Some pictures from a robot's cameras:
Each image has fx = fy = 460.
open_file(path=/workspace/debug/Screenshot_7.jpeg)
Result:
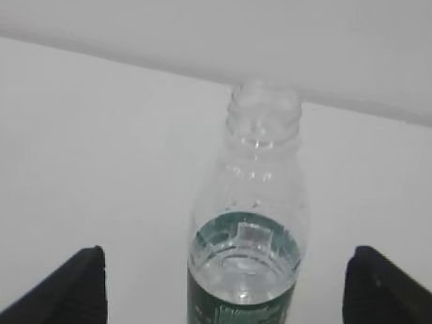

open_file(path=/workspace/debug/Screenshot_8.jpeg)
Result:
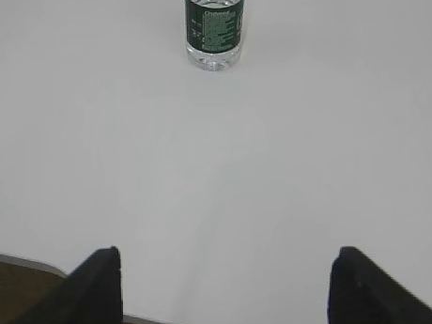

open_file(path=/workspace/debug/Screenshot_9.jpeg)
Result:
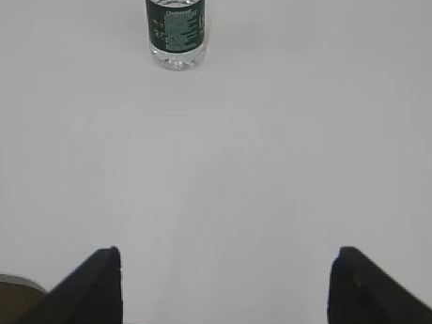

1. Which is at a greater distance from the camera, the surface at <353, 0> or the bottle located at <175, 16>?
surface at <353, 0>
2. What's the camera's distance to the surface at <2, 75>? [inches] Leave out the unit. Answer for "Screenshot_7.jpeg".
20.3
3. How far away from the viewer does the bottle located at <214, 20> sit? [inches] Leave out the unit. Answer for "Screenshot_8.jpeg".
17.5
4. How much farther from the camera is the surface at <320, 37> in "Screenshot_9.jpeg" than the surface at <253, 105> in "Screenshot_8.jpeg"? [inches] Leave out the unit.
2.8
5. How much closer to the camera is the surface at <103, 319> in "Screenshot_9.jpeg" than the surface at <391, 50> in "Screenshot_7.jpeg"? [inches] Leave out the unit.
14.5
